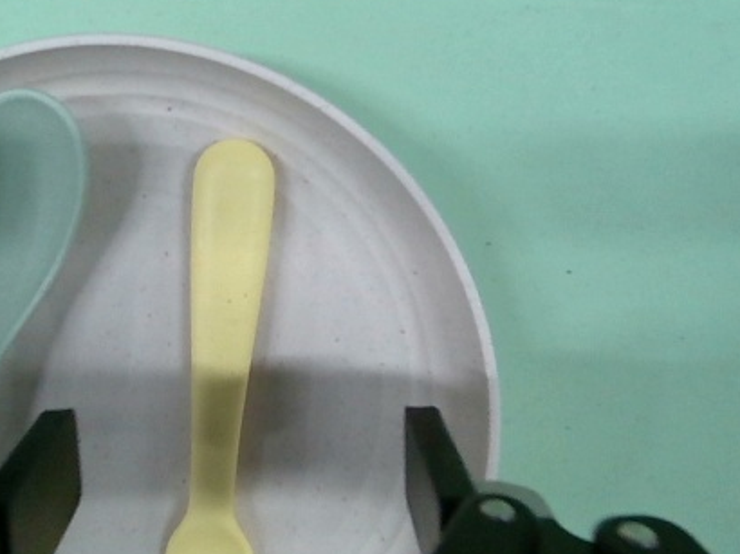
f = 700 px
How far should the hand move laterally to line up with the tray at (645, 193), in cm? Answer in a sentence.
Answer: With respect to the gripper tips, the lateral displacement of the tray at (645, 193) is 11.4 centimetres to the right.
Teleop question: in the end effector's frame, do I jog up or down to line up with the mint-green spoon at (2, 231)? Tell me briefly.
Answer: The gripper should go up.
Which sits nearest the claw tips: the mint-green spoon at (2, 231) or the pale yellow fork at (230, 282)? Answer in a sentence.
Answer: The hand is nearer to either the mint-green spoon at (2, 231) or the pale yellow fork at (230, 282), and that one is the pale yellow fork.
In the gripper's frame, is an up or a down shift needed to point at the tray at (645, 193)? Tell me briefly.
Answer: It's up in the gripper's frame.
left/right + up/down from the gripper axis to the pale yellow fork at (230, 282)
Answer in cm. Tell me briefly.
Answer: It's 0.5 centimetres to the left and 2.7 centimetres up.
